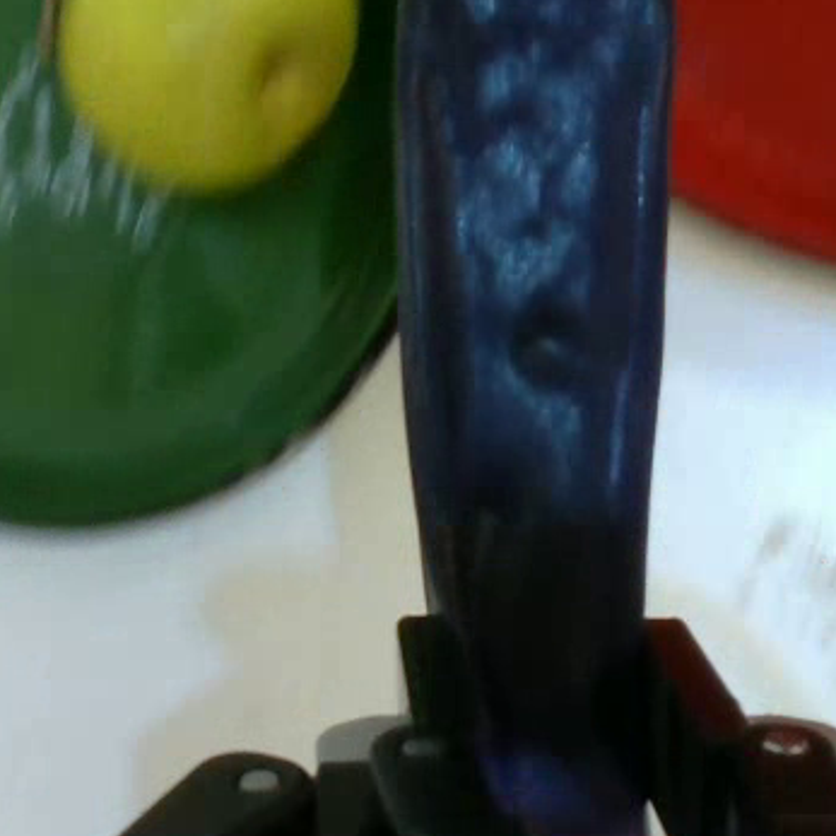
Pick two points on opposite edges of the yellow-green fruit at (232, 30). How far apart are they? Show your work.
Actual size ≈ 7.6 cm
Opposite edges: (59, 30), (355, 30)
Size in the image = 355 - 59 = 296 px
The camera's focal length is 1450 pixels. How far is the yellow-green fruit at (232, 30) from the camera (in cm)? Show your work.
Distance from the camera = focal length * actual size / size in the image = 1450 * 7.6 / 296 = 37.2 cm
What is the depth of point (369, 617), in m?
0.397
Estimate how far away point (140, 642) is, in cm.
41.2
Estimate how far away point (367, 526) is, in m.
0.399
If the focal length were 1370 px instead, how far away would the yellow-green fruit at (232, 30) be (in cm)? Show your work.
Distance from the camera = focal length * actual size / size in the image = 1370 * 7.6 / 296 = 35.2 cm
